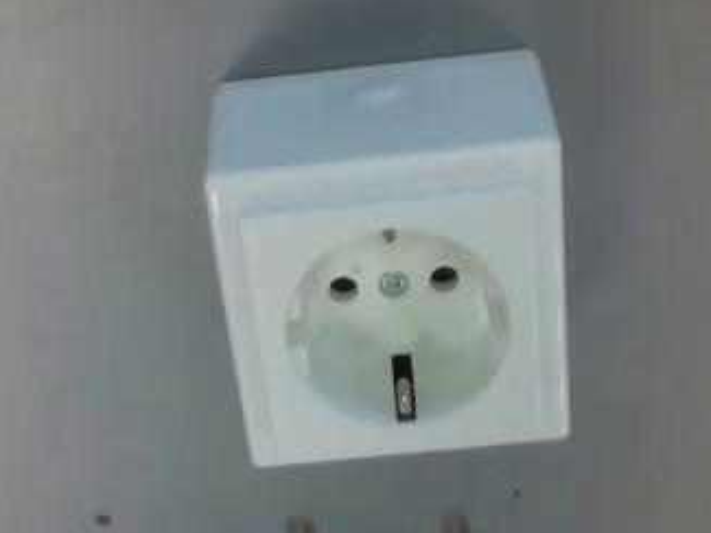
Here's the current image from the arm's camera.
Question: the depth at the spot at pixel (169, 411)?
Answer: 11.7 inches

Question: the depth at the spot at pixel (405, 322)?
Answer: 9.8 inches

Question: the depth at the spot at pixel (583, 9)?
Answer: 10.2 inches

